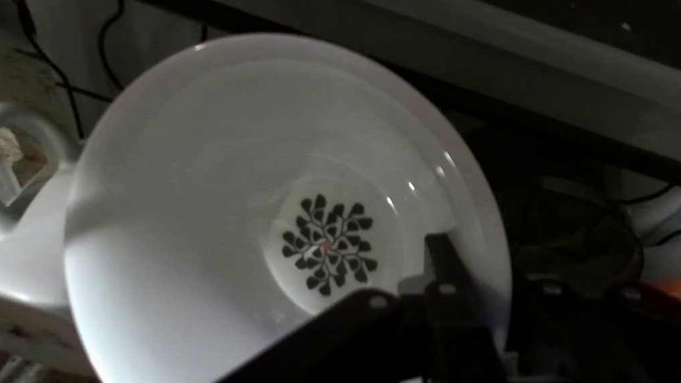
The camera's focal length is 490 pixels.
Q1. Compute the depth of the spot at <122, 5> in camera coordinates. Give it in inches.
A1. 8.6 in

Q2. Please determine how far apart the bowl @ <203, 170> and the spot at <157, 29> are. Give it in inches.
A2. 3.2 in

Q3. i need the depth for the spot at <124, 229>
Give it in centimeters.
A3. 18.0 cm

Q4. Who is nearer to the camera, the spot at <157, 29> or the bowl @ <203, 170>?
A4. the bowl @ <203, 170>

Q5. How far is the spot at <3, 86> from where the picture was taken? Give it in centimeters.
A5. 37.7 cm

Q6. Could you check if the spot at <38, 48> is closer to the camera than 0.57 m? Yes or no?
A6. yes

